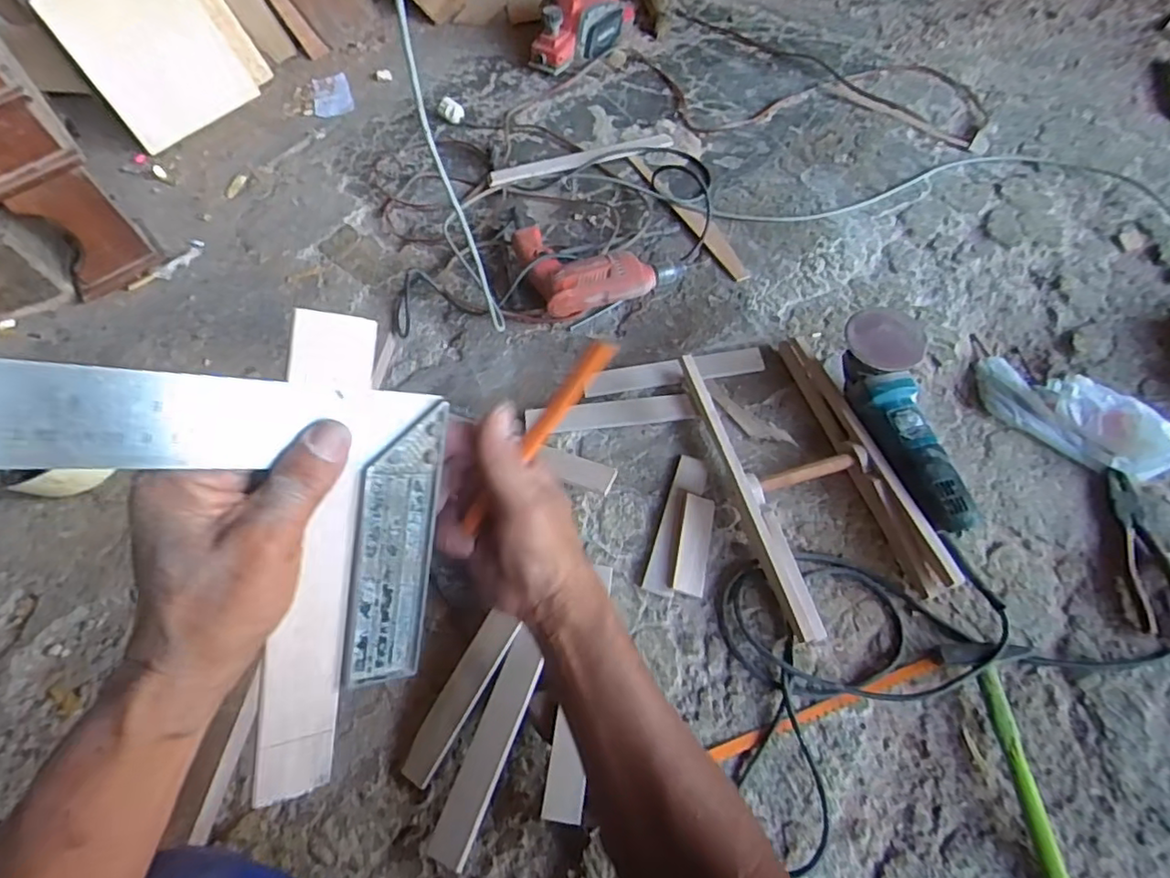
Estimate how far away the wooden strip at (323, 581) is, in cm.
30.1
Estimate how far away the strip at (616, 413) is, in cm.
80.4
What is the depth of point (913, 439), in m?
0.677
